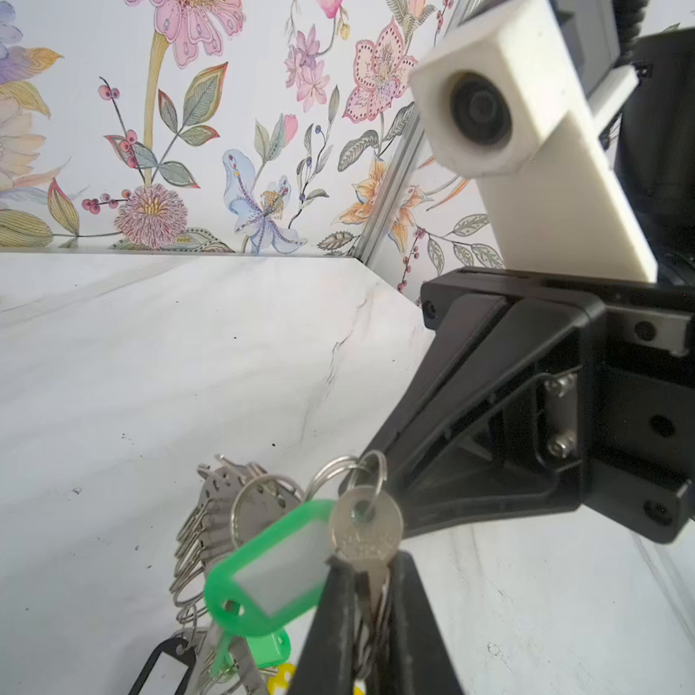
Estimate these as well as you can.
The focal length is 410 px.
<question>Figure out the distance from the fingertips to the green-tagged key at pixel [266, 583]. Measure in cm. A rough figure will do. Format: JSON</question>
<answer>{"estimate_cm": 3}</answer>
